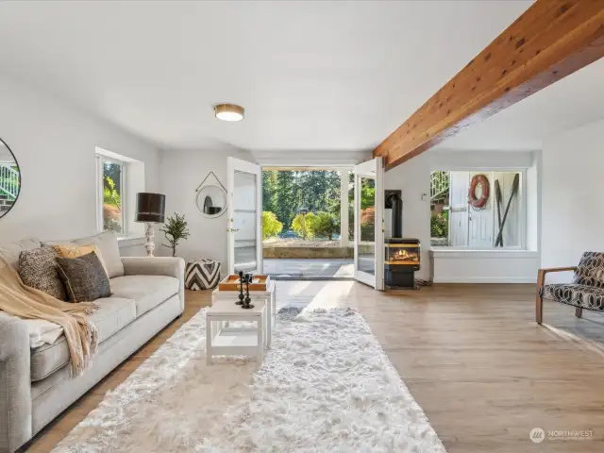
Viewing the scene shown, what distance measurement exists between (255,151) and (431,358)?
440 centimetres

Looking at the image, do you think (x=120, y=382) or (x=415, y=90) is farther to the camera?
(x=415, y=90)

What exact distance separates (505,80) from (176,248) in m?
5.37

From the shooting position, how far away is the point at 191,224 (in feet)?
19.9

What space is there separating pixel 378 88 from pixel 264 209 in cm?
929

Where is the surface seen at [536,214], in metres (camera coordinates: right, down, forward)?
(4.01, -0.20, 5.94)

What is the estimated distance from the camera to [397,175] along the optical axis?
6.00m

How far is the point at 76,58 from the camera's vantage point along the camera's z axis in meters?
2.56

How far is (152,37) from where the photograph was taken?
2230mm

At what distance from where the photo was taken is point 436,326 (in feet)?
11.7

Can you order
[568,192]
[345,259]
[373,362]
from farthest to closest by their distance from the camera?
[345,259]
[568,192]
[373,362]

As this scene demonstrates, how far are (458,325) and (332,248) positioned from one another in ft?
19.7

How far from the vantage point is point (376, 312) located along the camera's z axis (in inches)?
159

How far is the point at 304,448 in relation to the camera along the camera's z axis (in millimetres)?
1633

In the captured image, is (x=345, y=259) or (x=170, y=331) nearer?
(x=170, y=331)

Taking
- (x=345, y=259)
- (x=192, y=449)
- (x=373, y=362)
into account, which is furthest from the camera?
(x=345, y=259)

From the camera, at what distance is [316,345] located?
2889 mm

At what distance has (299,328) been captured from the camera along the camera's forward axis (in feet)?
11.0

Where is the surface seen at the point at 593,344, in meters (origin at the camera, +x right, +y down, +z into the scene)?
(2.54, 1.03, 3.03)

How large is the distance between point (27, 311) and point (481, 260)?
601 centimetres

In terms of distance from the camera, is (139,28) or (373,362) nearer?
(139,28)

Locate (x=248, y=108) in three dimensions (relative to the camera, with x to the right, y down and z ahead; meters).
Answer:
(-0.56, -1.25, 3.68)

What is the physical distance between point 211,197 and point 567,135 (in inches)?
211
